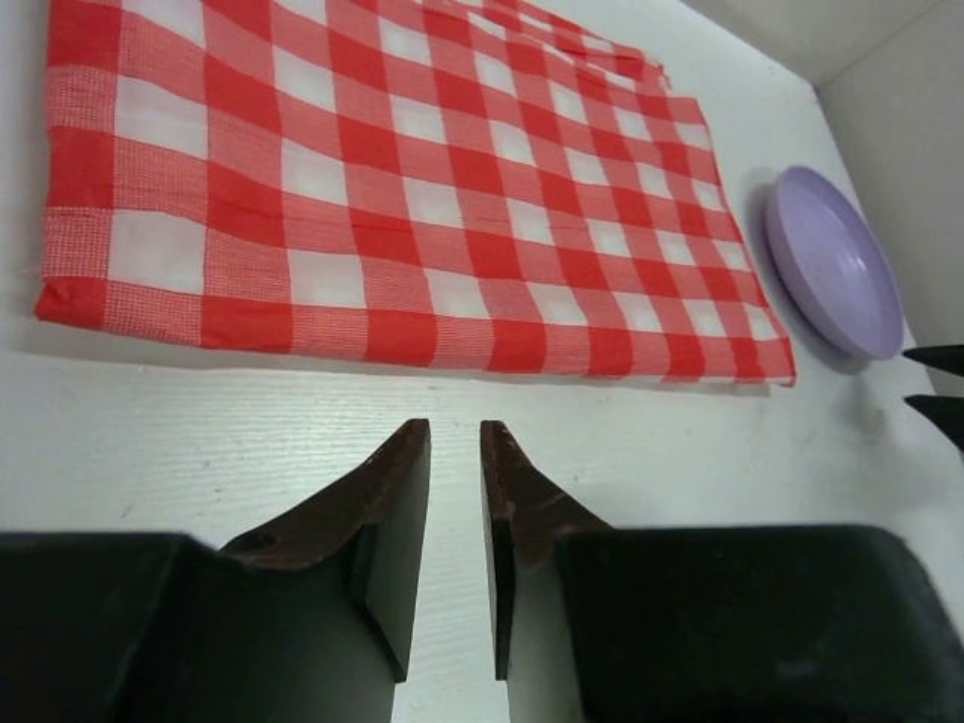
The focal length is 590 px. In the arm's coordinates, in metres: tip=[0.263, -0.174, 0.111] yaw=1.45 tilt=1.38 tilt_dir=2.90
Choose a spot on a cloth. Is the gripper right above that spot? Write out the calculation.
Cloth: at (396, 181)
Where the gripper would land: (327, 516)
Error right in the image ~ 0.010 m
Error up in the image ~ 0.163 m
Image right, in the arm's axes = (cos(yaw), sin(yaw)) = (cos(1.45), sin(1.45)) = (0.121, 0.993)
Image up, in the arm's axes = (-sin(yaw), cos(yaw)) = (-0.993, 0.121)
Move = error right * image right + error up * image up = 0.010 * (0.121, 0.993) + 0.163 * (-0.993, 0.121) = (-0.161, 0.030) m
New position = tip + move = (0.263, -0.174) + (-0.161, 0.030) = (0.102, -0.144) m
Length of the move = sqrt((-0.161)**2 + 0.030**2) = 0.164 m
Lined up (within 0.02 m)? 0.164 >= 0.02, so no
